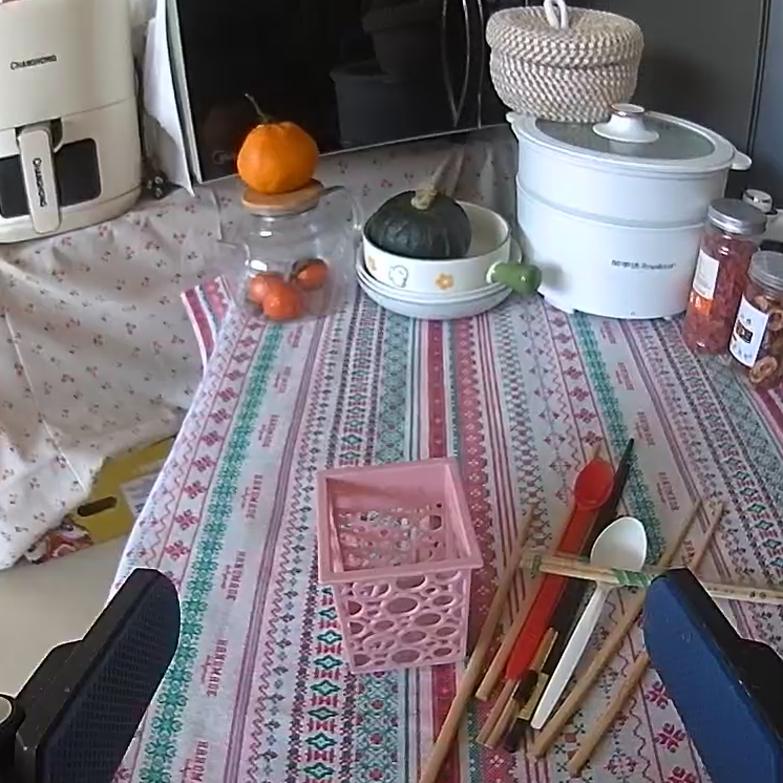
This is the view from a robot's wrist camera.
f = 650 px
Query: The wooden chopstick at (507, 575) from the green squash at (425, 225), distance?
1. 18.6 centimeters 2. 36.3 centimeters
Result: 2
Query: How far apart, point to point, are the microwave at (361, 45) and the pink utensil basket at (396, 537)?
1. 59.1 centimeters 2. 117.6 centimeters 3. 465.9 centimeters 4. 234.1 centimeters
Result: 1
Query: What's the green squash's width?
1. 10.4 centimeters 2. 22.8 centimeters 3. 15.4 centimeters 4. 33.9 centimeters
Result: 1
